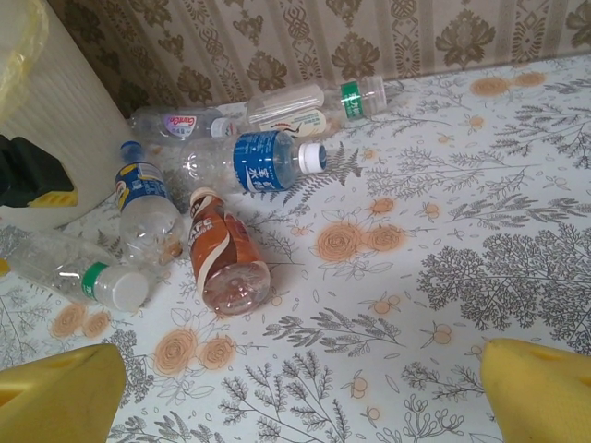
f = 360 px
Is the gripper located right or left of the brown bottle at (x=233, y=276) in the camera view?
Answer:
Right.
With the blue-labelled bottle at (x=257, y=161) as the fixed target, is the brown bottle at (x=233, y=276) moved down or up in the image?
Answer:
Up.
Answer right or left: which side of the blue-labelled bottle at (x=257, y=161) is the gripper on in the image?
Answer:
Right.
